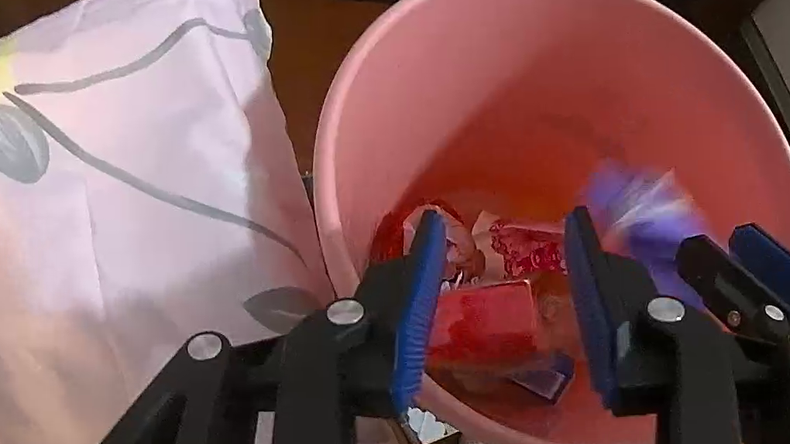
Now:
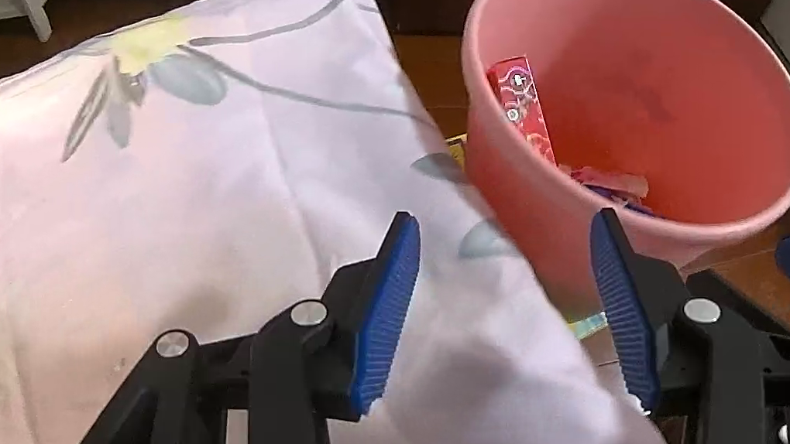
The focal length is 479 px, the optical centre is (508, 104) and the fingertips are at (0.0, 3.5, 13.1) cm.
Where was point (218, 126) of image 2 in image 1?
[38, 211]
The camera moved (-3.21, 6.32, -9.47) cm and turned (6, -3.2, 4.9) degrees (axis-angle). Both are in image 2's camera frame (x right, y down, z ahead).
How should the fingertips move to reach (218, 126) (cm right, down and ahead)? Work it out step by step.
Same point in image 1: (38, 211)
Lens distortion: too large to triangulate
Depth by eye ≈ 22.2 cm
Right of the camera ≈ -15.5 cm
Down from the camera ≈ 1.2 cm
Offset = (right, down, depth) - fingertips = (-15.5, 1.2, 22.2) - (0.0, 3.5, 13.1) = (-15.5, -2.3, 9.1) cm
Would the fingertips close on that exact spot? no
